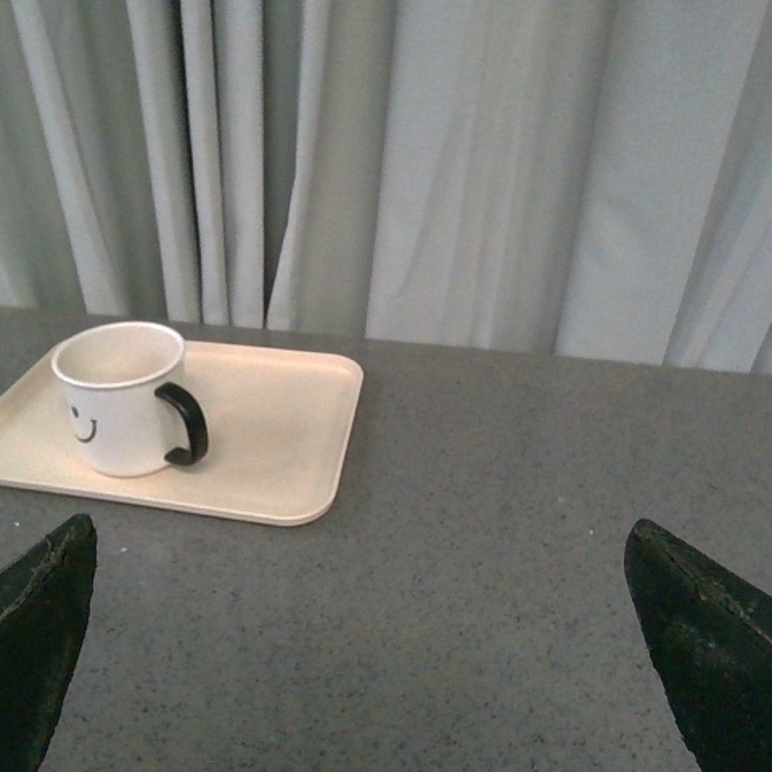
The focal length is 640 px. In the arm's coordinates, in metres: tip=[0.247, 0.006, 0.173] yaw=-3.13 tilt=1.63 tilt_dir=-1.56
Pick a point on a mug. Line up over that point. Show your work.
Mug: at (139, 418)
Spot straight below the gripper: below the picture
Offset right in the picture ≈ -0.130 m
Offset up in the picture ≈ 0.308 m
Picture right, in the arm's axes = (cos(yaw), sin(yaw)) = (cos(-3.13), sin(-3.13)) = (-1.000, -0.012)
Picture up, in the arm's axes = (-sin(yaw), cos(yaw)) = (0.012, -1.000)
Move = offset right · picture right + offset up · picture up = -0.130 · (-1.000, -0.012) + 0.308 · (0.012, -1.000) = (0.134, -0.306) m
Goal = tip + move = (0.247, 0.006) + (0.134, -0.306) = (0.381, -0.300) m
Length of the move = √(0.134² + (-0.306)²) = 0.334 m
Lined up to begin with (within 0.02 m)? 0.334 ≥ 0.02, so no
